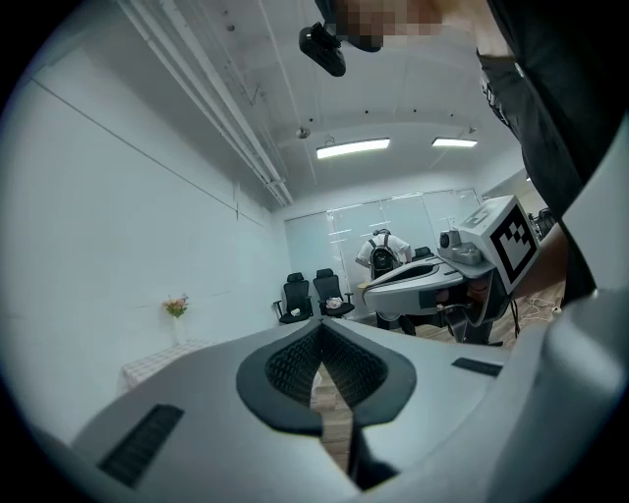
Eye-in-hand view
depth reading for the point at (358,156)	2.72 m
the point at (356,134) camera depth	2.13 m
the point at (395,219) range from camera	2.64 m
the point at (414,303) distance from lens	0.13 m
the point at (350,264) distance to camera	2.66 m
